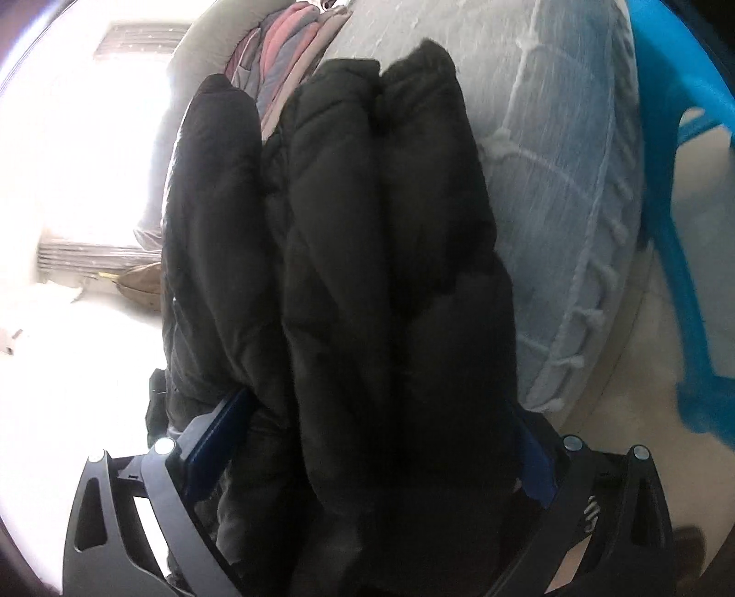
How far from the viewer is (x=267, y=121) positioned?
0.598 metres

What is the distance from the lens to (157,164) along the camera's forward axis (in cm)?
51.7

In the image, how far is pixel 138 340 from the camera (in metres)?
1.643

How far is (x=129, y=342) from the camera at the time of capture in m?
1.573

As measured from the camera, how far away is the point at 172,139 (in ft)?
1.602

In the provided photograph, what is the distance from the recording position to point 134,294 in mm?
1840

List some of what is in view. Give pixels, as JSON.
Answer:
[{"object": "blue plastic stool", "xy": [679, 137]}]

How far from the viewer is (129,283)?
71.39 inches

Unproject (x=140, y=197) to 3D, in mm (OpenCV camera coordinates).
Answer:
(-645, -314, 563)

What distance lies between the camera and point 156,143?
0.474 m
